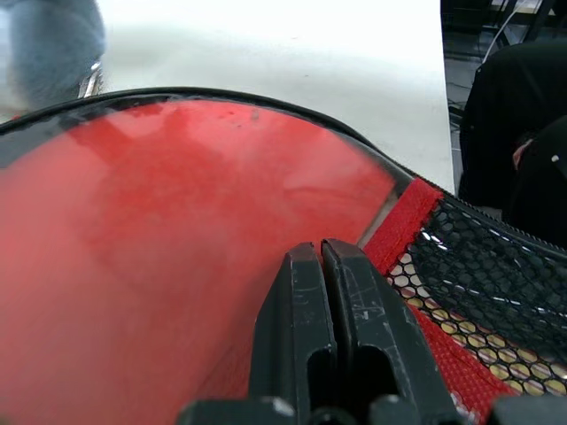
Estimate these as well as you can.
Distance of the red paddle at 160,230 from the lens? Roughly is fine.
around 11 cm
Estimate the distance between the camera and pixel 171,312. Roughly is fine.
around 10 cm
Compute the depth of pixel 338,42 in camera coordinates. Roughly is fine.
around 30 cm
How much is the distance from pixel 338,42 to the red paddle at 160,230? Roughly is fine.
around 26 cm
